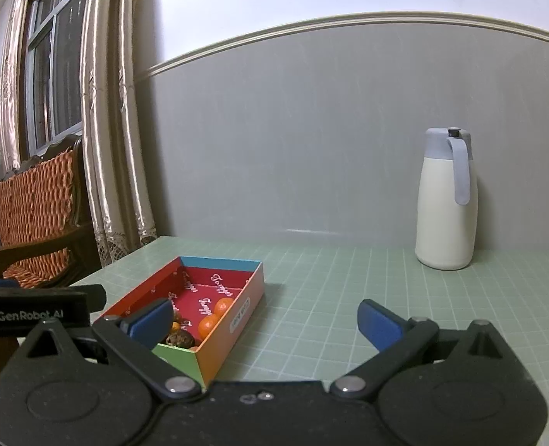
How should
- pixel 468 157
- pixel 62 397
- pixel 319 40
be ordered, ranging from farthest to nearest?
pixel 319 40, pixel 468 157, pixel 62 397

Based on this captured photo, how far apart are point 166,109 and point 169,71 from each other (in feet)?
0.426

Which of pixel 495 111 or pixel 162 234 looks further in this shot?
pixel 162 234

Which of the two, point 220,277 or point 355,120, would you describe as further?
point 355,120

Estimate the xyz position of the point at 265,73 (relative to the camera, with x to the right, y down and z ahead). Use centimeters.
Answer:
(-2.0, -39.1, 68.5)

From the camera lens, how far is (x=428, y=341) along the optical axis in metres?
0.078

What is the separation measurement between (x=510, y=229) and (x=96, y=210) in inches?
47.20

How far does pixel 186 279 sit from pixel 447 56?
0.765m

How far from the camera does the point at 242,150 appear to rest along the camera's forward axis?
767mm

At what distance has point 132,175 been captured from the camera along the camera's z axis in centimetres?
84.4

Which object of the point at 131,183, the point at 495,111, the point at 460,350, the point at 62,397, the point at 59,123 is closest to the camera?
the point at 62,397

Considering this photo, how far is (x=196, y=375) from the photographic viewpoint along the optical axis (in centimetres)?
28.3

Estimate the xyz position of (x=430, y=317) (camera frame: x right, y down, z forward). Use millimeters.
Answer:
(240, 141, 378)

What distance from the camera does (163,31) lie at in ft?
2.569

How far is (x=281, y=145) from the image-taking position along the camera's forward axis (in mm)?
720

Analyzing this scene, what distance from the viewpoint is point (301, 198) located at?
2.410 ft

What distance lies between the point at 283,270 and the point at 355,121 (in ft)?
1.246

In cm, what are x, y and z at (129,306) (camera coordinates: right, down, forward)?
(-22.5, 12.8, 39.3)

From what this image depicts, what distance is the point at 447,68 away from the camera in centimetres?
50.6

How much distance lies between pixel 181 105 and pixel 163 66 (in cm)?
17.1

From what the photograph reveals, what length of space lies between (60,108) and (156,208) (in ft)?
3.726

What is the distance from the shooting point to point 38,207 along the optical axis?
3.396 ft
